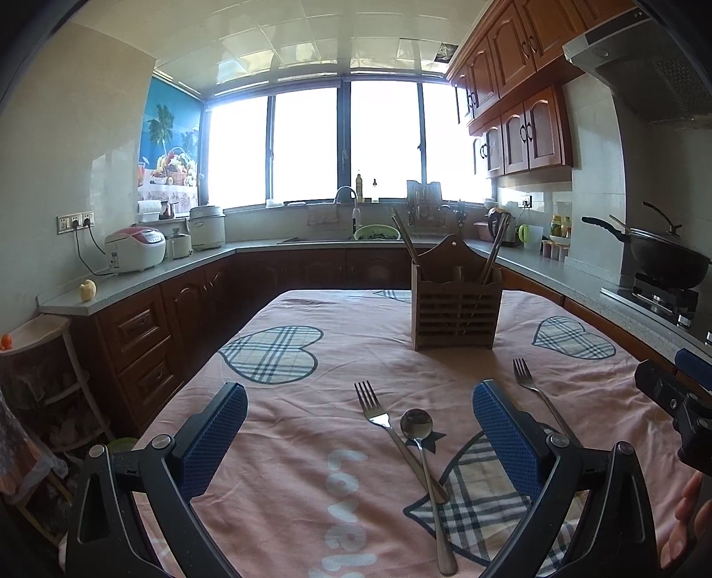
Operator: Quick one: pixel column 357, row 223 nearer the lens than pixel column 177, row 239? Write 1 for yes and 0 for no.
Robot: 0
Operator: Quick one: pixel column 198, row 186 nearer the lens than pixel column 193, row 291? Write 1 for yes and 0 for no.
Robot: 0
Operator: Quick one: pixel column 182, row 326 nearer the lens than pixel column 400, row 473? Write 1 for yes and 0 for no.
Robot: 0
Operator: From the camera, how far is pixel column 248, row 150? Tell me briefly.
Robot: The depth of pixel column 248, row 150 is 2.01 m.
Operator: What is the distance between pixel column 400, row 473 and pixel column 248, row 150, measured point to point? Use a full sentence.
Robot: The vector from pixel column 400, row 473 to pixel column 248, row 150 has a length of 2.56 m.
